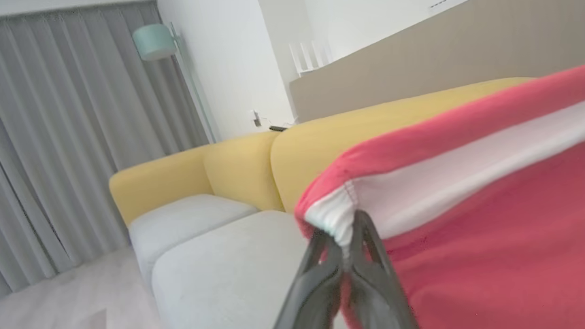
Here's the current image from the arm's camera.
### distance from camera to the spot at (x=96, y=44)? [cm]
302.3 cm

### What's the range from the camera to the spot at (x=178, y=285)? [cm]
97.3 cm

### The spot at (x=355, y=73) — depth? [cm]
130.0 cm

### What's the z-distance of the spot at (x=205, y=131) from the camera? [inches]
132.5 in

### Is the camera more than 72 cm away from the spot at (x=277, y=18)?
yes

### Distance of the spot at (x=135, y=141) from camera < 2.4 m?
no

